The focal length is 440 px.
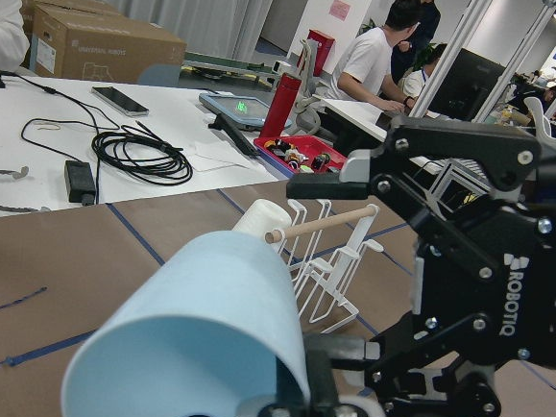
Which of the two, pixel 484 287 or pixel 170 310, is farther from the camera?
pixel 484 287

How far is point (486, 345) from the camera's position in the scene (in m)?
0.188

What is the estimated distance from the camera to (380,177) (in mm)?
180

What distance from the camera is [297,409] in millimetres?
116

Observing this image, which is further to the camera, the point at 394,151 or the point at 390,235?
the point at 390,235

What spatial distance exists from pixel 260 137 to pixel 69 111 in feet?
1.752

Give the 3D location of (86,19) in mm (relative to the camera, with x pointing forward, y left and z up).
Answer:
(2764, 1188, 1174)

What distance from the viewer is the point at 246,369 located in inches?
7.48

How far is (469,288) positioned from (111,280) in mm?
512

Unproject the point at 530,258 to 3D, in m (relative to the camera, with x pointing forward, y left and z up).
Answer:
(0.175, -0.100, -0.020)

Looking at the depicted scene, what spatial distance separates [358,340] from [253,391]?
0.215ft

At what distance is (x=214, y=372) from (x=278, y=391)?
0.067 m

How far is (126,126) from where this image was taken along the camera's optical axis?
3.781 feet

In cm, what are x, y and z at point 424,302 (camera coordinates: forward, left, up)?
(19.3, -6.4, -4.1)

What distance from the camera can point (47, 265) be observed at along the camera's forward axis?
572 millimetres

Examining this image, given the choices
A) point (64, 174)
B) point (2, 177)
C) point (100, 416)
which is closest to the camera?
point (100, 416)

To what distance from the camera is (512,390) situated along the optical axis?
708mm

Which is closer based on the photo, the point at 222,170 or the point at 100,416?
the point at 100,416

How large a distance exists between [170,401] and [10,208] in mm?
698

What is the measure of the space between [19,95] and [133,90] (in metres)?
0.364

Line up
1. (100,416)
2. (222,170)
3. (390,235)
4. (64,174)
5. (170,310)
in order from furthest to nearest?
(222,170) > (390,235) > (64,174) > (100,416) > (170,310)

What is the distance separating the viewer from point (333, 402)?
121 millimetres

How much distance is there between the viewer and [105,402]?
0.517ft
